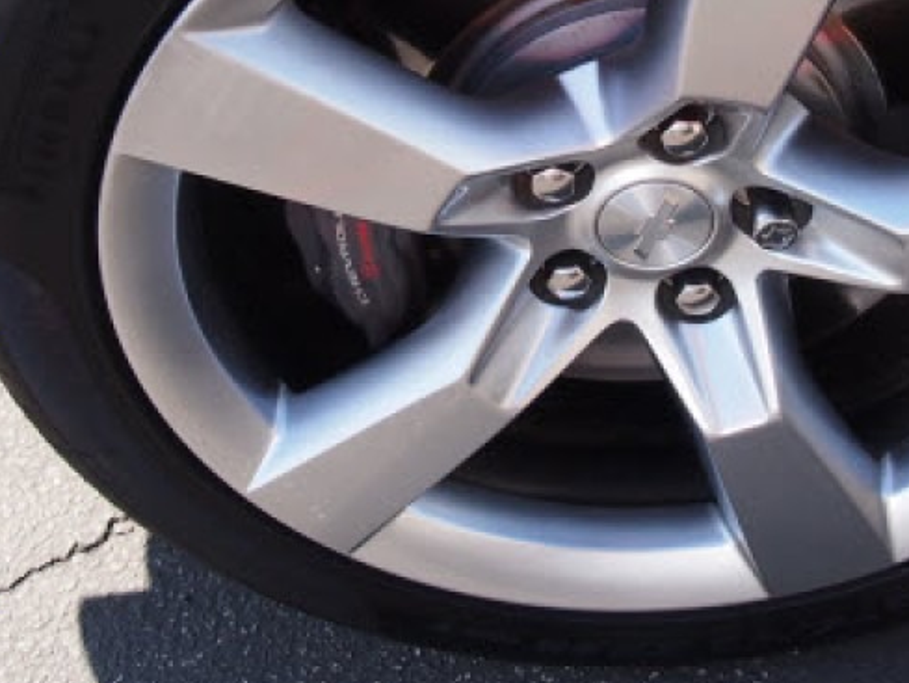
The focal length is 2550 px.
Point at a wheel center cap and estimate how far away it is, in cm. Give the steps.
Pixel: (655, 224)
Edge pixels: (599, 229), (714, 220)
Size in pixels = √((714 − 599)² + (229 − 220)²) = 115 px
Actual size ≈ 5.9 cm
Depth = focal length × actual size / size in pixels = 2550 × 5.9 / 115 = 130.8 cm
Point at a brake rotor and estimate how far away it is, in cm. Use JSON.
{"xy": [586, 10], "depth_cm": 132.1}
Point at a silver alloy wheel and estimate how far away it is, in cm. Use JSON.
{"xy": [670, 216], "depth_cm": 128.7}
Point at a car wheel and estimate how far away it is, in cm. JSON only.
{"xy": [653, 69], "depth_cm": 124.3}
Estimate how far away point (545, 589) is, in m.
1.399
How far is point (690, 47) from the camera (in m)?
1.221
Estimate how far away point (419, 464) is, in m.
1.348
